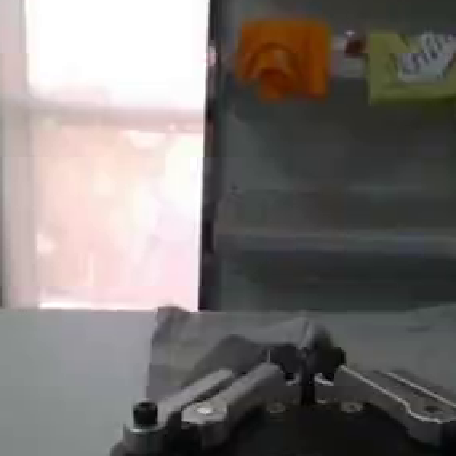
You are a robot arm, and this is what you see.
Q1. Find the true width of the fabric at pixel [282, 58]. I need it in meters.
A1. About 0.179 m

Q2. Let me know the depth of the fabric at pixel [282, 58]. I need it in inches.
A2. About 39.8 in

